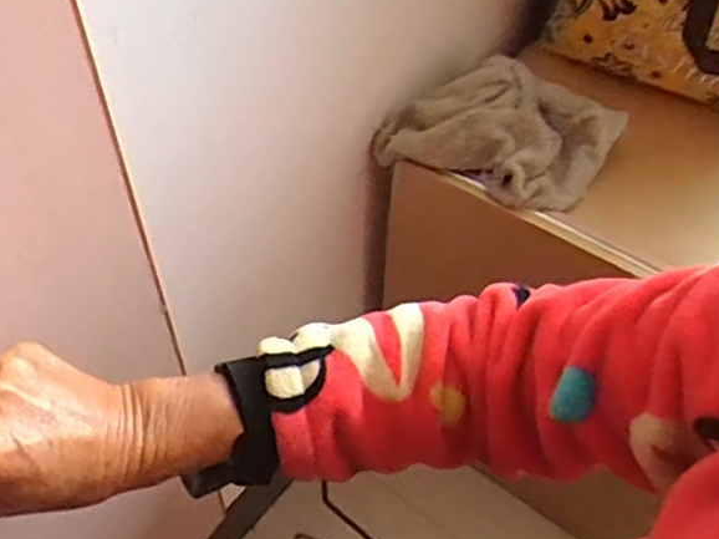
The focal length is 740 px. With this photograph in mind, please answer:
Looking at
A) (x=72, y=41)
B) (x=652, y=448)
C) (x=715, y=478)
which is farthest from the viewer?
(x=72, y=41)

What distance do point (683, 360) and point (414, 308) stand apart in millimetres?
163

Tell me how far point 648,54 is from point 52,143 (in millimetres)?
628

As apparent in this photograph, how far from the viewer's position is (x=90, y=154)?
16.35 inches

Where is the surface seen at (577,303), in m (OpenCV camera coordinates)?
(0.113, 0.017, 0.385)

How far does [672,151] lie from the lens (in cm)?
75.2

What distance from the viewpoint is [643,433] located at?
329 millimetres

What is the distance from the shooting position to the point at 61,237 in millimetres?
429

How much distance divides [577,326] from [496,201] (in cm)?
33.7

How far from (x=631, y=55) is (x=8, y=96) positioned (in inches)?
25.77

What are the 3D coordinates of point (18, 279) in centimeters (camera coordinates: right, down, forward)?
(-18.8, 0.5, 40.4)

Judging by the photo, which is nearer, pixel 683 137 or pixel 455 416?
pixel 455 416

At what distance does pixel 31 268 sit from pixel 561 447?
0.991 feet

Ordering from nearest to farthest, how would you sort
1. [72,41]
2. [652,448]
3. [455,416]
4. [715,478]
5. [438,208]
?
1. [715,478]
2. [652,448]
3. [72,41]
4. [455,416]
5. [438,208]

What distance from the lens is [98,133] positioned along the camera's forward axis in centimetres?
41.1

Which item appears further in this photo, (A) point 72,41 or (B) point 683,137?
(B) point 683,137

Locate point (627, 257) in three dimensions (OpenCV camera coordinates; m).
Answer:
(0.234, -0.011, 0.652)

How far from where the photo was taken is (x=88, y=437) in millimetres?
346

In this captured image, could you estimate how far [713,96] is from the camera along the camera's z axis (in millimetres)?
786

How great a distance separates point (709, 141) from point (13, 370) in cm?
70.6

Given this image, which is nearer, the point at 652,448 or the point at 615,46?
the point at 652,448

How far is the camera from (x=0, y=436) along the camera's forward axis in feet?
1.039

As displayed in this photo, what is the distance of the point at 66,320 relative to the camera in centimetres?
45.0
